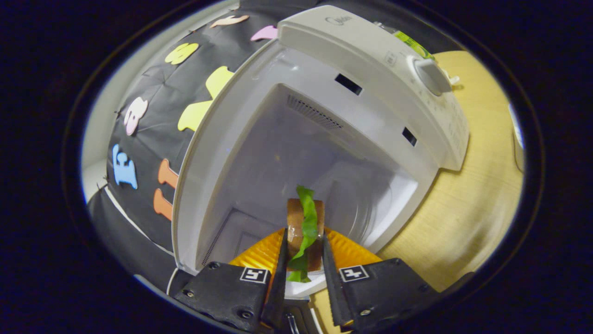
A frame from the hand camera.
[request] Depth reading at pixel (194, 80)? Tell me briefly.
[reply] The camera depth at pixel (194, 80) is 41.0 centimetres.
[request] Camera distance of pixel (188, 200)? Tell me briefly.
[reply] The camera's distance to pixel (188, 200) comes out to 8.4 centimetres.
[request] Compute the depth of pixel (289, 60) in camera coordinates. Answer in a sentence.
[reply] Relative to the camera, pixel (289, 60) sits at a depth of 7.3 centimetres.
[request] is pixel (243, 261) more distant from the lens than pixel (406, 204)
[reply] No
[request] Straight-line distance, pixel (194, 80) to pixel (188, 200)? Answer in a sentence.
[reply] In the real scene, pixel (194, 80) and pixel (188, 200) are separated by 69.5 centimetres, point to point.
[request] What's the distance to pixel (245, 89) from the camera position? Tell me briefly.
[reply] The range from the camera to pixel (245, 89) is 7.3 centimetres.
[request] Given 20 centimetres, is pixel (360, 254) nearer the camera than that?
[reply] Yes
